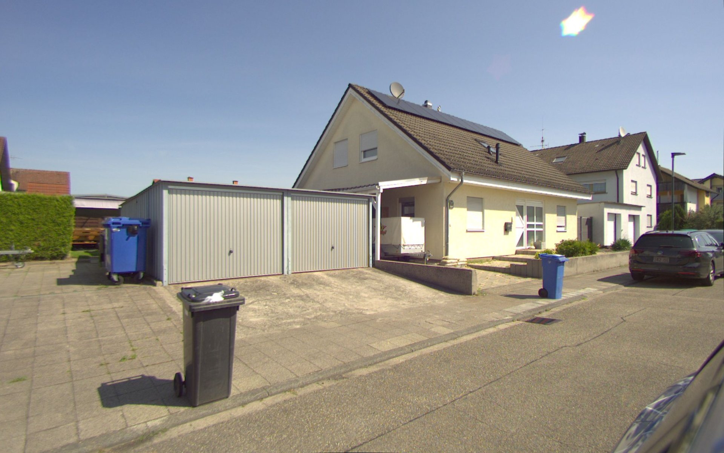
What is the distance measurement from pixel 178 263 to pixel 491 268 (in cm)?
960

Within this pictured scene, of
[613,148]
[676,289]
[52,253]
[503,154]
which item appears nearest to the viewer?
[676,289]

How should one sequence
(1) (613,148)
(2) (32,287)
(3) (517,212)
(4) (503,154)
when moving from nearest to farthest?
(2) (32,287) < (3) (517,212) < (4) (503,154) < (1) (613,148)

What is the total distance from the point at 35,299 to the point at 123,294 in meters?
1.21

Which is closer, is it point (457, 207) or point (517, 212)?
point (457, 207)

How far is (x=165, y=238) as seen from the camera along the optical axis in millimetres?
7501

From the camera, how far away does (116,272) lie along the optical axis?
738cm

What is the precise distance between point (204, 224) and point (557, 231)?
55.9 feet

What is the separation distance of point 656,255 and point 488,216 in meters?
5.55

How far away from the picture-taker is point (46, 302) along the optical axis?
233 inches

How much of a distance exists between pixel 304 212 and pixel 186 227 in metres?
2.85

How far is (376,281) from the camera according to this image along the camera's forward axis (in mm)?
9066

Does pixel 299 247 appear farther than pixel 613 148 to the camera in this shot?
No

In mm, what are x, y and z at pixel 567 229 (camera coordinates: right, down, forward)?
(10907, 377, 19390)

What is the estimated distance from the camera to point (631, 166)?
3275 centimetres

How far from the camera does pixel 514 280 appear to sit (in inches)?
415

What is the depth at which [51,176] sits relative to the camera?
43.8 metres

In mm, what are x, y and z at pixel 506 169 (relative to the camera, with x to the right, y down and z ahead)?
(6072, -2064, 15265)

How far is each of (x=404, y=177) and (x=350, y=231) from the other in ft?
16.4

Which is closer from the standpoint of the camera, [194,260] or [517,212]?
[194,260]

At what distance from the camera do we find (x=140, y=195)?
9348 millimetres

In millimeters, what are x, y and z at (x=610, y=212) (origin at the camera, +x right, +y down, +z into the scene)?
(14772, -532, 21824)

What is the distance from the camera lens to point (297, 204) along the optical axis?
31.1 feet
